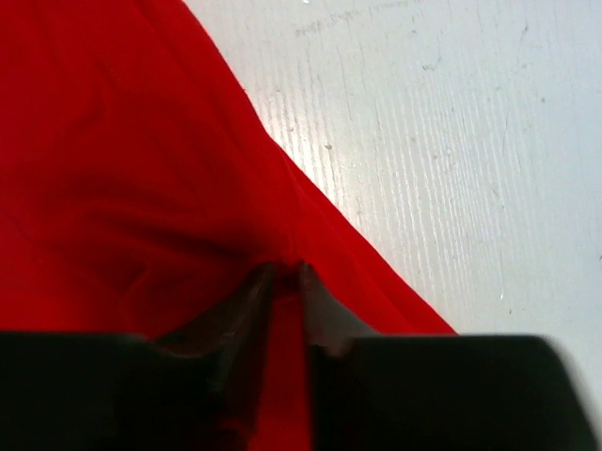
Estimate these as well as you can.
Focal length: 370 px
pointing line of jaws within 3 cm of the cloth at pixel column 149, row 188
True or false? False
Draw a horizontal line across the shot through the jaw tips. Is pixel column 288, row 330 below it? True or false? True
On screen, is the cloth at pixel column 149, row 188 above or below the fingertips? Above
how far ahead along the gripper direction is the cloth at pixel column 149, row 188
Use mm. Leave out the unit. 14
